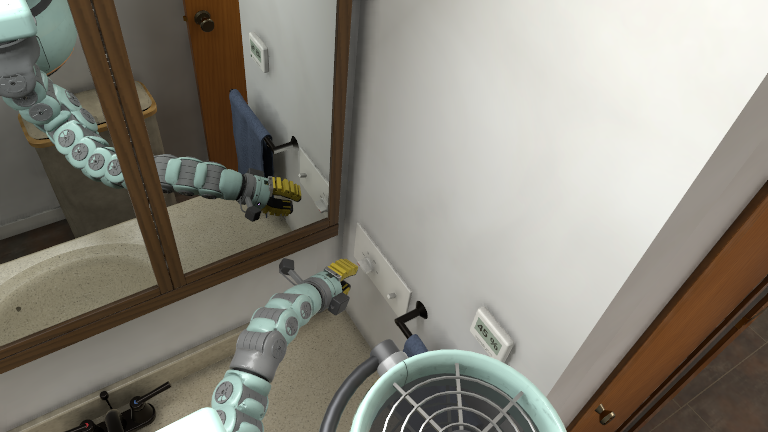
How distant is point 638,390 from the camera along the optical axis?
1601mm

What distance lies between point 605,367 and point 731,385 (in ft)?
6.191

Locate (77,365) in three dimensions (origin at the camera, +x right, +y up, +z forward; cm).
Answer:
(-61.8, -30.2, 120.5)

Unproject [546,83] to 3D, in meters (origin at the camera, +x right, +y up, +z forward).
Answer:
(0.186, 0.152, 0.685)

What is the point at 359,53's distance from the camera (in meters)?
1.036

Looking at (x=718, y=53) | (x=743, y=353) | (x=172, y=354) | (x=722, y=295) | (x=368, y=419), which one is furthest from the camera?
(x=743, y=353)

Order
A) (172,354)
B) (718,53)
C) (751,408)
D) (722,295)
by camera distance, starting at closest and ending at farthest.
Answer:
(718,53), (722,295), (172,354), (751,408)

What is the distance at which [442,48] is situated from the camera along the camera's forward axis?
0.829 m

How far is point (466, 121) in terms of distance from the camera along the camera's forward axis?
841mm

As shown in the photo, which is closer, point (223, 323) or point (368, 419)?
point (368, 419)

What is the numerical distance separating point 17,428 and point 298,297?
0.688 metres

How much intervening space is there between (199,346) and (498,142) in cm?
92.1

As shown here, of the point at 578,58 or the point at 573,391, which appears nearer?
the point at 578,58

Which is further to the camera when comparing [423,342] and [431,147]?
[423,342]

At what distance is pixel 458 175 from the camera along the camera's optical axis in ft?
2.974

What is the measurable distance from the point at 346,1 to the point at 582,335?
1.951ft

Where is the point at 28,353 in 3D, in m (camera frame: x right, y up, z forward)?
(-0.628, -0.243, 1.056)

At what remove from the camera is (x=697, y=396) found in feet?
8.087

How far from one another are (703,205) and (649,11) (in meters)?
0.229

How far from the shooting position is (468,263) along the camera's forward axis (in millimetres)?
972

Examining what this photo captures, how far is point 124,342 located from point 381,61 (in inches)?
30.90

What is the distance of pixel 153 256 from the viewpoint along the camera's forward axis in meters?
1.062

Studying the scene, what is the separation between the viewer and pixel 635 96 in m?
0.589
